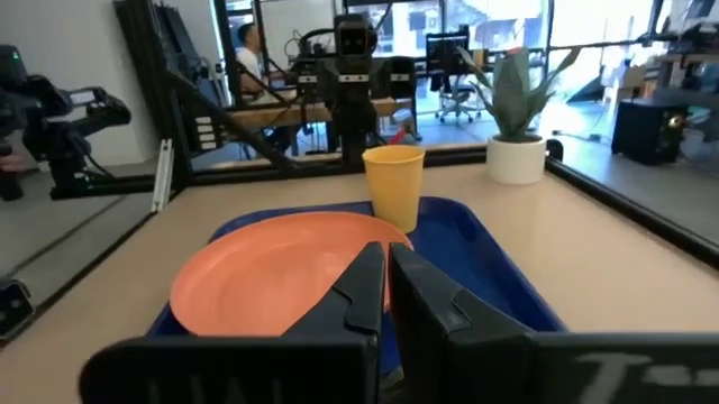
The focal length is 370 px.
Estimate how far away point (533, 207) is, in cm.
55.2
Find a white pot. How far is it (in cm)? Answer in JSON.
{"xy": [515, 158], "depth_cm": 63.3}
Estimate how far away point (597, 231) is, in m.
0.474
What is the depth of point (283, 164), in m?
0.770
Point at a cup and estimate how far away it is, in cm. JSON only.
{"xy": [390, 178], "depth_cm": 45.4}
